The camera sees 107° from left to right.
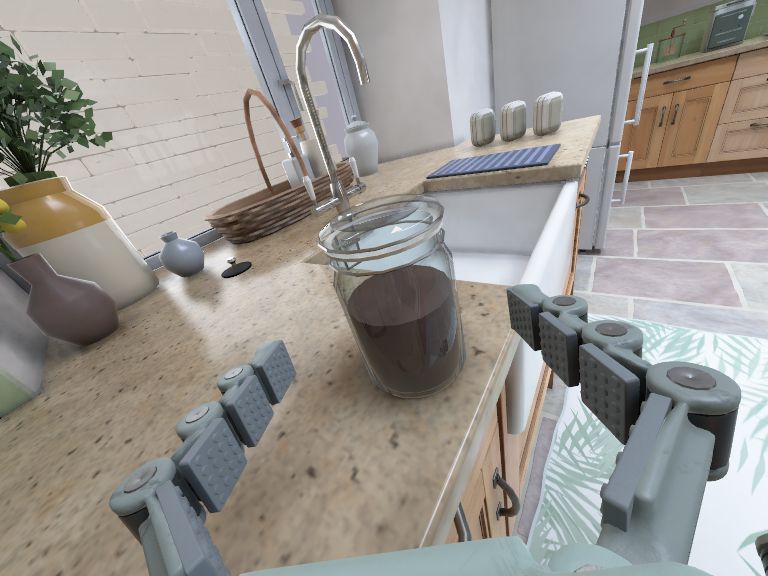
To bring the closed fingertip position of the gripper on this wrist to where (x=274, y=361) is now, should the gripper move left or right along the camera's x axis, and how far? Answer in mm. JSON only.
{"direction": "left", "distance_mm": 59}

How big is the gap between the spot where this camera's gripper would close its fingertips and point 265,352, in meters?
0.065

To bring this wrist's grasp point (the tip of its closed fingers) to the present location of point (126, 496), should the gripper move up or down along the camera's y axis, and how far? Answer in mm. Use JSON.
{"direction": "down", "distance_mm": 32}

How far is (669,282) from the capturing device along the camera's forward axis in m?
1.527

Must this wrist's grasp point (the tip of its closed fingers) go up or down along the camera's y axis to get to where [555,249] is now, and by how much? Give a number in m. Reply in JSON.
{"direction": "up", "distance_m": 0.094}

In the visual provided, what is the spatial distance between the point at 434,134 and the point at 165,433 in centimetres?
150.9

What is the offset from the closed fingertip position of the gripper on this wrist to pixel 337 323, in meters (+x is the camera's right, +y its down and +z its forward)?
(-0.068, 0.024, 0.230)

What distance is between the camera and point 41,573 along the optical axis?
8.13 inches

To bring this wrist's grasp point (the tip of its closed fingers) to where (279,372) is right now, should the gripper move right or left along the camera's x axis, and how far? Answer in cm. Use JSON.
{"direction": "left", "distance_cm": 5.7}

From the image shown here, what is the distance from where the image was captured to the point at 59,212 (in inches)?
21.29

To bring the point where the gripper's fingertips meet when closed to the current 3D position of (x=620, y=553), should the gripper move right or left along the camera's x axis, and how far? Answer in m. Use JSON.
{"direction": "right", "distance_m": 0.033}

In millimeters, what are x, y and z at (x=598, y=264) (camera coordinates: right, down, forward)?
(1367, -150, 1807)

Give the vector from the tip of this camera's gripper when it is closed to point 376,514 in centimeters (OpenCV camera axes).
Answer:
(-1.1, 12.5, 3.8)

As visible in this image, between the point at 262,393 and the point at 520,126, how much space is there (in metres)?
1.326

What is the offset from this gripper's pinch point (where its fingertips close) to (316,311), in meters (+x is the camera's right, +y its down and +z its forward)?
(-0.105, 0.011, 0.270)

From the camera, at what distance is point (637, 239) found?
6.326 feet

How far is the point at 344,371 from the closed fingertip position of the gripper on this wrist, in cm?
17.3

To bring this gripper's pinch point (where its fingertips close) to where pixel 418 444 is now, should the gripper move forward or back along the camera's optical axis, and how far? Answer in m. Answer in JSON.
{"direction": "forward", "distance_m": 0.069}

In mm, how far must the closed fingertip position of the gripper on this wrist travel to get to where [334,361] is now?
190

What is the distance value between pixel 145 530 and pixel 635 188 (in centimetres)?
359.6
